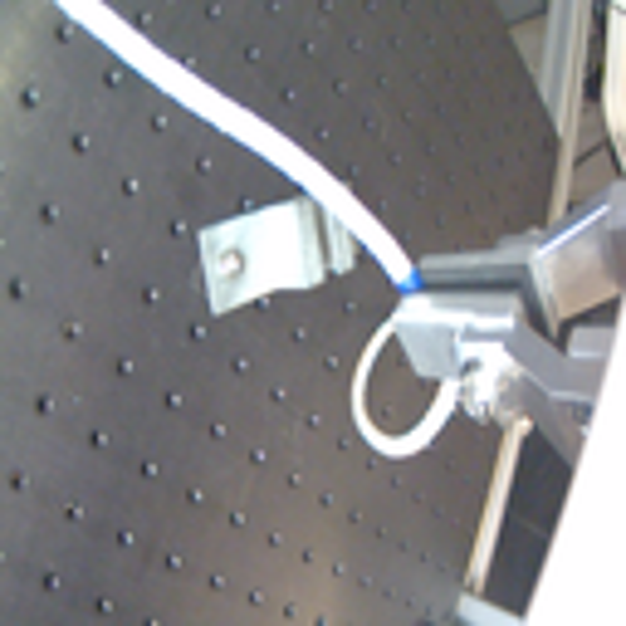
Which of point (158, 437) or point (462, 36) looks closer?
point (158, 437)

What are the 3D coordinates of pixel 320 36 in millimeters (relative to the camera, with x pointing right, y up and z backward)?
(6, 109, -256)

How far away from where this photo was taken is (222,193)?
0.735 ft

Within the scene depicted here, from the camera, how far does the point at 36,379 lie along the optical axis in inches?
6.93

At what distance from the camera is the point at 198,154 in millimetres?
216

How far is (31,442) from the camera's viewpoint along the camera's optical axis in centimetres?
17.5

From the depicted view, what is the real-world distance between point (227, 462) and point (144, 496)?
0.135 feet

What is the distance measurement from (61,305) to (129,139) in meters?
0.057

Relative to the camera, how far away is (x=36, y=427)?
6.93 inches

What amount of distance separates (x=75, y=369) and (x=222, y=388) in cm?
6.7

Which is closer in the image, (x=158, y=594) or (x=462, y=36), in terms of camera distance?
(x=158, y=594)

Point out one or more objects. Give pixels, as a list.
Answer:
- cable (256, 134)

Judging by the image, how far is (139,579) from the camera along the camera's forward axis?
0.663 ft

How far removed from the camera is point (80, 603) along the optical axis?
18.6 centimetres

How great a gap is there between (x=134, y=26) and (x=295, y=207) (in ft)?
0.297

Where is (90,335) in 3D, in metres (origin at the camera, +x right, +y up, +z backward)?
(-0.085, -0.007, -0.189)

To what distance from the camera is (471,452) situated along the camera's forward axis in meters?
0.351

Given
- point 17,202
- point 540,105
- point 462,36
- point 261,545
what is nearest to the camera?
point 17,202
